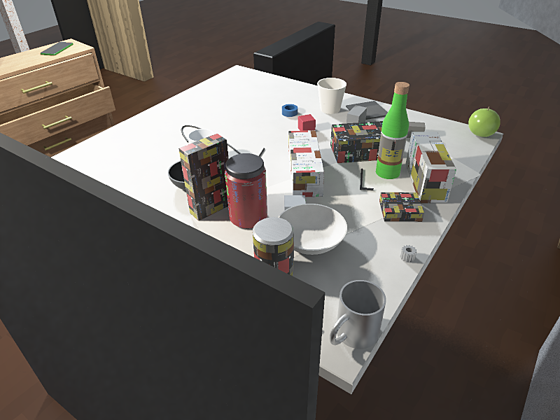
Please report the distance between the lens and the tile at (372, 109).
A: 1393mm B: 2571mm

A

How far from the camera would you say the bottle at (393, 135) is?
A: 2079mm B: 1028mm

B

how far apart the mug at (355, 323) and the tile at (372, 109)
A: 528mm B: 871mm

B

From the camera's point of view, which is nearer: the box at (305, 164) or the mug at (355, 323)?
A: the box B: the mug

B

